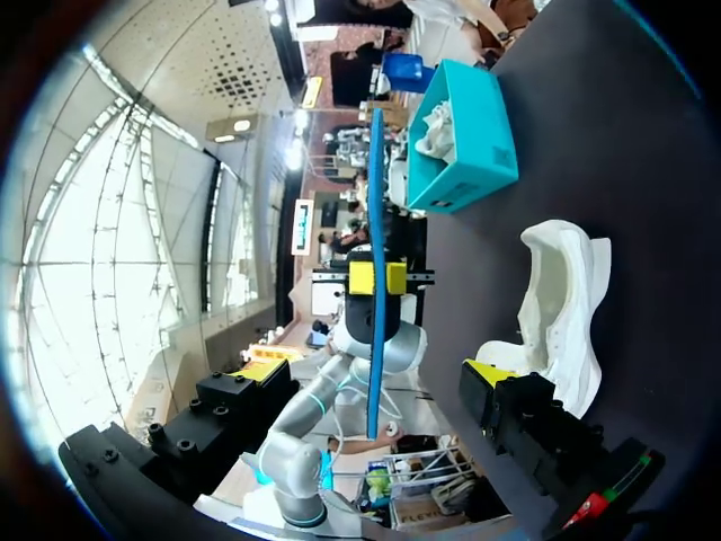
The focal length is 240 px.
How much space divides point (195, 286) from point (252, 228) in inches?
104.00

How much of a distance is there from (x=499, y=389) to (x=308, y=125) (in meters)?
7.53

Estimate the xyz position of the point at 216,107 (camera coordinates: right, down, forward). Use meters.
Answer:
(-4.304, -4.580, 4.048)

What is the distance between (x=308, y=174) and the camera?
259.46 inches

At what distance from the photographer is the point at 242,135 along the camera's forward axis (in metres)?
5.06

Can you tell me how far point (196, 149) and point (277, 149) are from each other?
2510mm

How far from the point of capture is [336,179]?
22.418 feet

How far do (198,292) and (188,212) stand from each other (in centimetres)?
208.8

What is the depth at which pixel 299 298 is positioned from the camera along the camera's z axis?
7514 millimetres

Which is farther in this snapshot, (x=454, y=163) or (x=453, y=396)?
(x=453, y=396)

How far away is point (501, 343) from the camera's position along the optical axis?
0.24 metres

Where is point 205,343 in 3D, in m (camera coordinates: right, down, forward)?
(-4.416, 1.705, 4.806)

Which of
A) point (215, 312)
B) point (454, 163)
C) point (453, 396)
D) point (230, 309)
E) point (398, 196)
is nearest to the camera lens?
point (454, 163)

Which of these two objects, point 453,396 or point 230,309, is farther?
point 230,309

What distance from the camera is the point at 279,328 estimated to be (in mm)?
7405

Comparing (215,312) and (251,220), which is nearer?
(215,312)

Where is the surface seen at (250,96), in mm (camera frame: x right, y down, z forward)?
(-3427, -4935, 4368)

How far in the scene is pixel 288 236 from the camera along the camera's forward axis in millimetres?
7303

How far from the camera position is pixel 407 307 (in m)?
1.50

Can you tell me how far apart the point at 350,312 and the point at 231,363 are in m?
7.21

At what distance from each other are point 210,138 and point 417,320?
279.89 inches

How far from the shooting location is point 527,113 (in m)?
0.30

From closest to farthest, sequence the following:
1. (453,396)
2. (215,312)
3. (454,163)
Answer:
(454,163), (453,396), (215,312)
